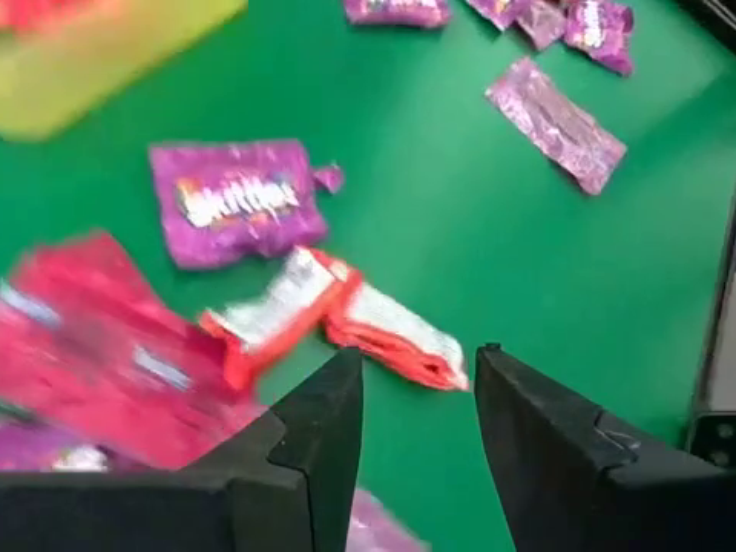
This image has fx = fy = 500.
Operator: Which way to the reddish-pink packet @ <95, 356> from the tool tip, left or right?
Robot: Left
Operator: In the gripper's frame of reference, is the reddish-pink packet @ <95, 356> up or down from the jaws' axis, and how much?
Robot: 0.042 m down
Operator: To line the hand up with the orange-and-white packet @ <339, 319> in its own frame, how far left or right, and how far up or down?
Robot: 0.029 m to the left, 0.049 m down
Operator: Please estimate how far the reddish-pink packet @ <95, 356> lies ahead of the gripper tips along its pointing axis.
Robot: 0.081 m
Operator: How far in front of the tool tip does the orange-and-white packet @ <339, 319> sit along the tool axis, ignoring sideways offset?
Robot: 0.134 m
